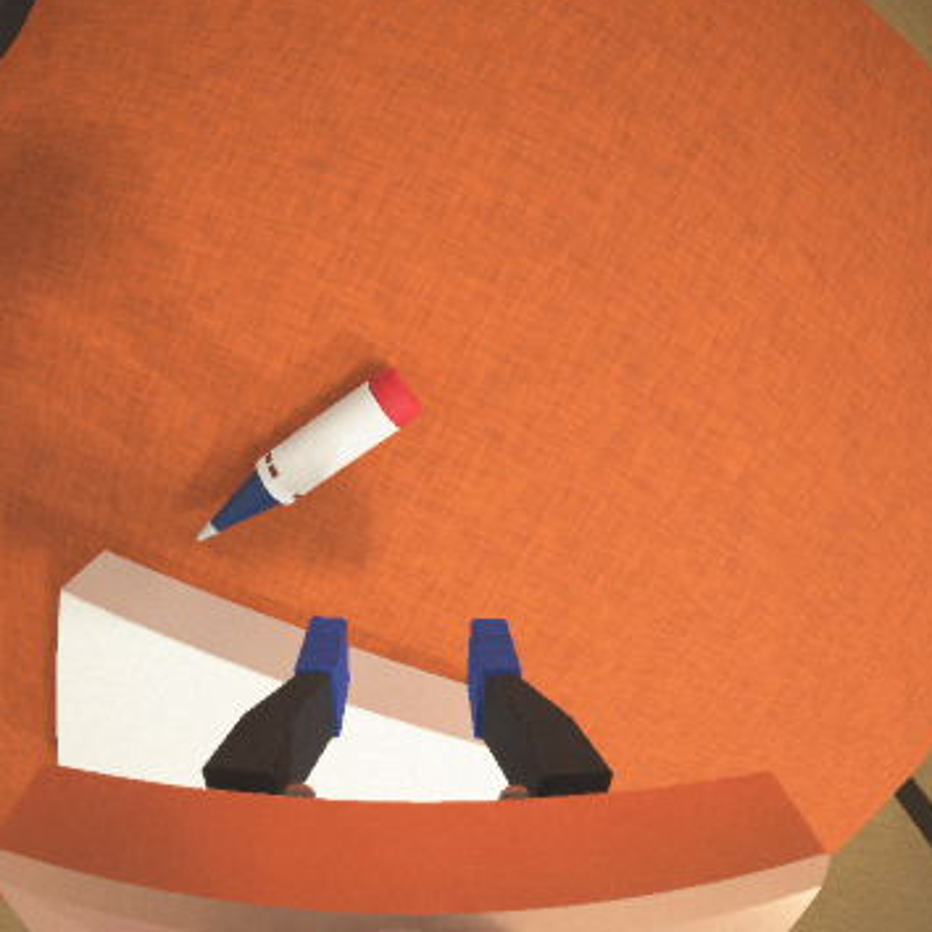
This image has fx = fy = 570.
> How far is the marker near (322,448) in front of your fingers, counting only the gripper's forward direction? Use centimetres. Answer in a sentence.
The remaining forward travel before the fingers are even with the marker near (322,448) is 4.3 cm.
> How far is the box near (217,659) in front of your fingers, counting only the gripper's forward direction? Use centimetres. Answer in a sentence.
The remaining forward travel before the fingers are even with the box near (217,659) is 2.8 cm.
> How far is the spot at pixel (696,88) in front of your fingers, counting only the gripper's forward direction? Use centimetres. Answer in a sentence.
The remaining forward travel before the fingers are even with the spot at pixel (696,88) is 5.3 cm.
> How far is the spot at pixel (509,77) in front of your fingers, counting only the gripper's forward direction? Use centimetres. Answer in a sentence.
The remaining forward travel before the fingers are even with the spot at pixel (509,77) is 5.5 cm.
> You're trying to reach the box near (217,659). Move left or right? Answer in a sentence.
To bring the tool in line with the box near (217,659), nudge it left.
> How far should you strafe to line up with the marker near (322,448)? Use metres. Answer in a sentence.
With respect to the gripper tips, the lateral displacement of the marker near (322,448) is 0.026 m to the left.
